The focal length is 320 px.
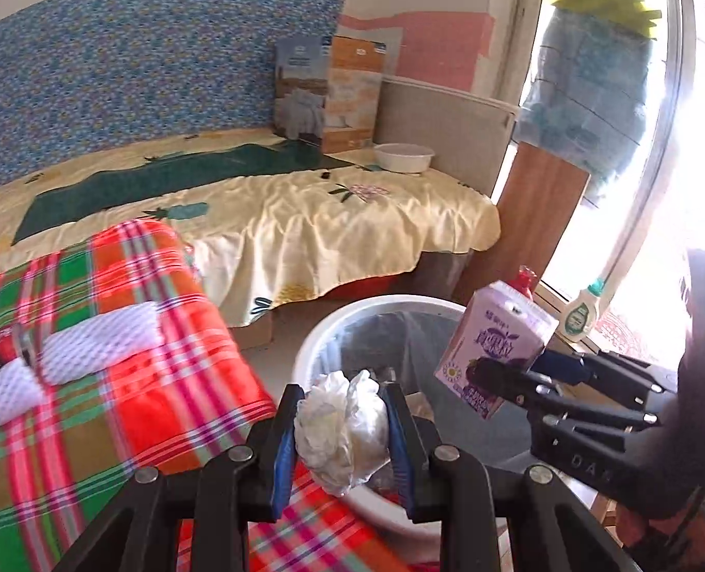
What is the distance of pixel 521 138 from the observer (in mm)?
1068

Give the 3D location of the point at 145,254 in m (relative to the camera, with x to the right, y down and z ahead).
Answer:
(-0.246, -0.042, 0.322)

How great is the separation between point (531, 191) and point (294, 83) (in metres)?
1.035

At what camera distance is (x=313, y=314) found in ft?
3.196

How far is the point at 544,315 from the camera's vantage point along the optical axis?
0.165 metres

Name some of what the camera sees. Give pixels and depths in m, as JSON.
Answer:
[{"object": "plaid tablecloth", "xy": [91, 440], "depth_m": 0.140}, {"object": "white trash bin", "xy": [328, 327], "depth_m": 0.277}, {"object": "crumpled white tissue wad", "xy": [341, 430], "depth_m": 0.093}]

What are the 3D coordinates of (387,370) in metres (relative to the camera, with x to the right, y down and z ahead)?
(0.038, 0.091, 0.336)

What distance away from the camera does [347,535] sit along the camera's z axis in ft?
0.455

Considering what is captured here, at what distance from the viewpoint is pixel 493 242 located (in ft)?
3.436

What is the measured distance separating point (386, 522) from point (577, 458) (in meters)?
0.115

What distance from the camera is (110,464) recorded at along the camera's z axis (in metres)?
0.134

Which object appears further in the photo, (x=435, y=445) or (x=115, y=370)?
(x=115, y=370)

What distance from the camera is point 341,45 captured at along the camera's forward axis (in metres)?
0.943

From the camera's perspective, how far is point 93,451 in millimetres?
136

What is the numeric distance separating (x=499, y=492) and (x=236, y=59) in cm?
159.8

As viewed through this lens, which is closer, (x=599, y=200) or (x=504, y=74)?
(x=599, y=200)

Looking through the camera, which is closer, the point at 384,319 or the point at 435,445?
the point at 435,445
